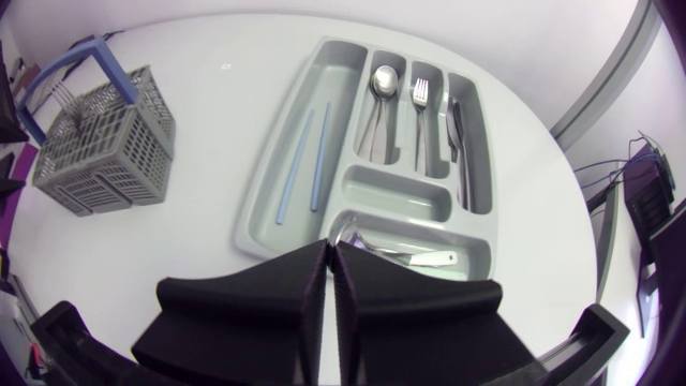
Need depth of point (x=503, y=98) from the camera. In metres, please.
about 0.44 m

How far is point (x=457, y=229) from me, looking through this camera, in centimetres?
about 24 cm

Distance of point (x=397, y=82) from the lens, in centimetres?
about 38 cm

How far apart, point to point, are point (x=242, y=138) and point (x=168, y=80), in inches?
about 10 in

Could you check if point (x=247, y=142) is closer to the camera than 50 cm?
yes

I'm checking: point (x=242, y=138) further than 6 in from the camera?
yes

